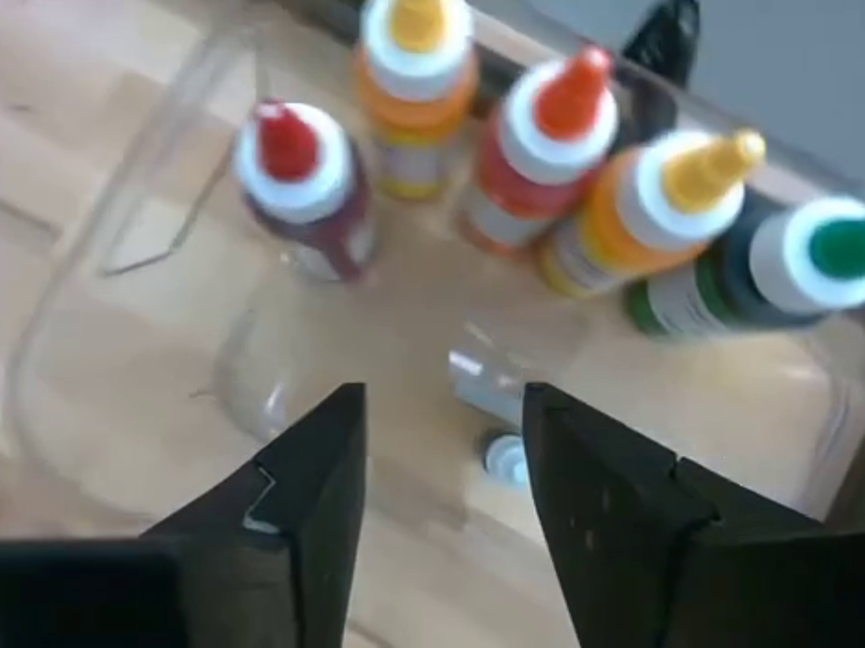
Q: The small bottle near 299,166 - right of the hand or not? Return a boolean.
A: false
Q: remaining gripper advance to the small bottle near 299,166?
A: 0.048 m
